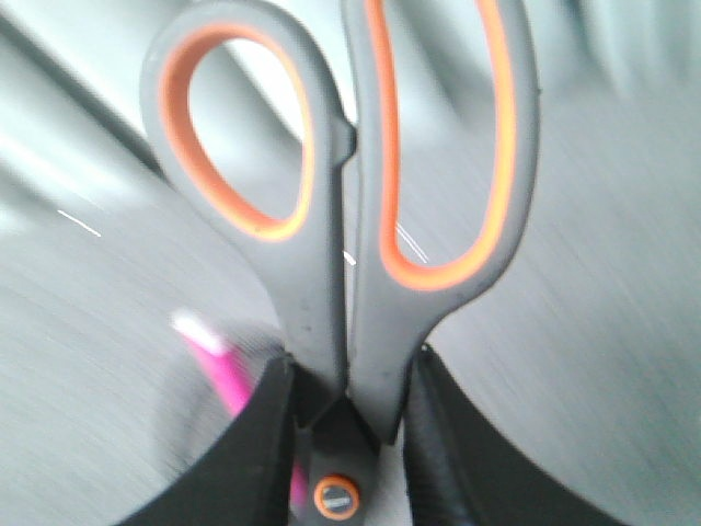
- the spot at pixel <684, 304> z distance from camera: 12.1 in.
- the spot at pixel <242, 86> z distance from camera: 17.1 in.
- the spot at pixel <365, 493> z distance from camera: 4.5 in.
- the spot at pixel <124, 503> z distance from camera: 14.4 in.
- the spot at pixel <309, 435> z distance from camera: 4.4 in.
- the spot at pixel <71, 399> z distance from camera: 16.9 in.
